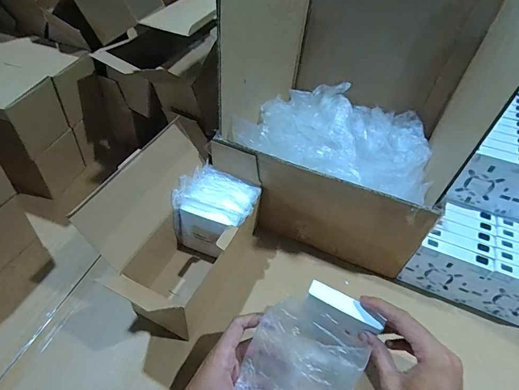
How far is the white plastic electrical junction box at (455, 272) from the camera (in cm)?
46.9
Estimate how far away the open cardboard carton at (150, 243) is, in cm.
45.9
